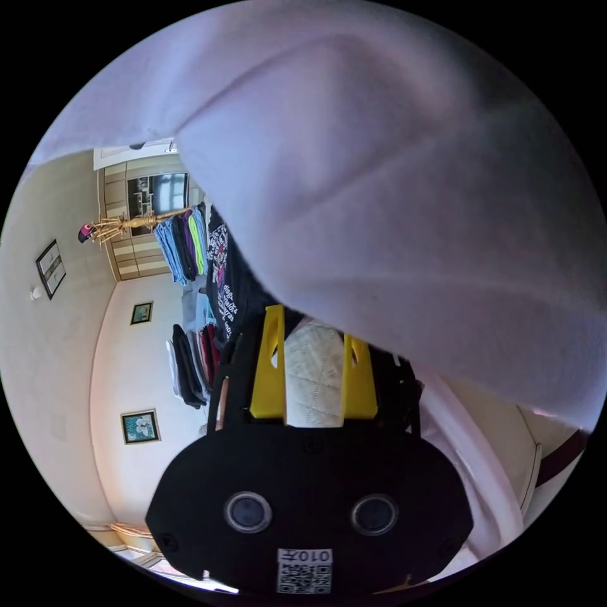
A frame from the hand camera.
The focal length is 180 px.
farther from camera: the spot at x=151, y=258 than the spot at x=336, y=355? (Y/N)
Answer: Y
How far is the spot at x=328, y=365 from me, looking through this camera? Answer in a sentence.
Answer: Looking through the camera, the spot at x=328, y=365 is about 35.3 cm away.
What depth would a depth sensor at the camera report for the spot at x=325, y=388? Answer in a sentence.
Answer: The z-distance from the camera to the spot at x=325, y=388 is 33.6 cm.
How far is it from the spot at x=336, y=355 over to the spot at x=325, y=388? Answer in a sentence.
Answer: A string stretched from the spot at x=336, y=355 to the spot at x=325, y=388 would measure 7.3 cm.
